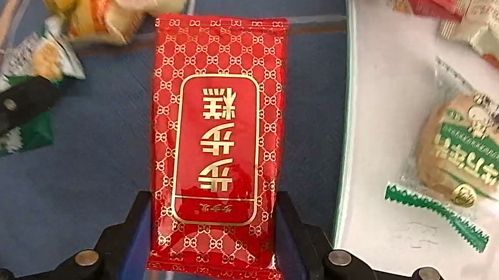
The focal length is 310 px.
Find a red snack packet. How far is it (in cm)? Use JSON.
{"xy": [218, 77], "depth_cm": 11.9}
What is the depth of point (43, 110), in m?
0.155
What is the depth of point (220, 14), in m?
0.177
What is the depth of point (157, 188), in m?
0.114
